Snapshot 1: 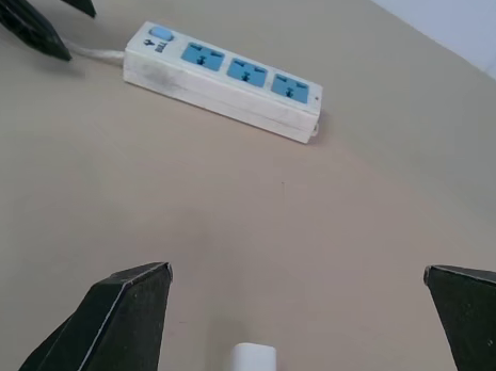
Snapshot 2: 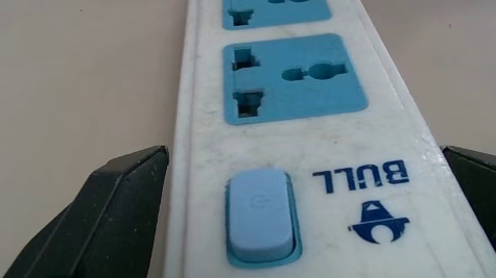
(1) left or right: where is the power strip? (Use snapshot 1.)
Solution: Left
